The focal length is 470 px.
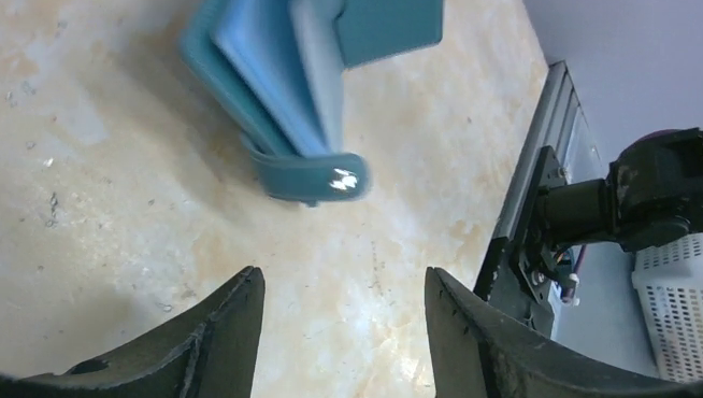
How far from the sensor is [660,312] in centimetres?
74.1

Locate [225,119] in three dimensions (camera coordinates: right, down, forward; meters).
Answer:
(-0.057, -0.035, 0.210)

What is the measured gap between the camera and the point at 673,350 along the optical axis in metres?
0.75

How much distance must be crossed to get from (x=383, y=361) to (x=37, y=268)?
183mm

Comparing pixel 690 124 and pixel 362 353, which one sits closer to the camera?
pixel 362 353

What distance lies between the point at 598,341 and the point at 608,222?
0.730 ft

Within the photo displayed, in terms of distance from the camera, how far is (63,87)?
0.523ft

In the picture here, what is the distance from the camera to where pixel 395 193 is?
0.995 ft

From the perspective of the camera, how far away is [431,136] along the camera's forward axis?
1.156 feet

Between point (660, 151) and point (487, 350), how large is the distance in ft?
1.32

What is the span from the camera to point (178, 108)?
19.3cm

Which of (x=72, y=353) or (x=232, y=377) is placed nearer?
(x=232, y=377)

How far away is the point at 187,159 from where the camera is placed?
19.1 cm

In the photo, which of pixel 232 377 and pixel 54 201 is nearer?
pixel 232 377

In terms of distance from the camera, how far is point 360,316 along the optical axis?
0.836ft

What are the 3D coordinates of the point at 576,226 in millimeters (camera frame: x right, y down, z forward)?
(216, 27, 448)

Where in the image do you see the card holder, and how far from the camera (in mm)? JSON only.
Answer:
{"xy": [310, 57], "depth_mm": 205}

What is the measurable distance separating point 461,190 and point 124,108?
26.6cm
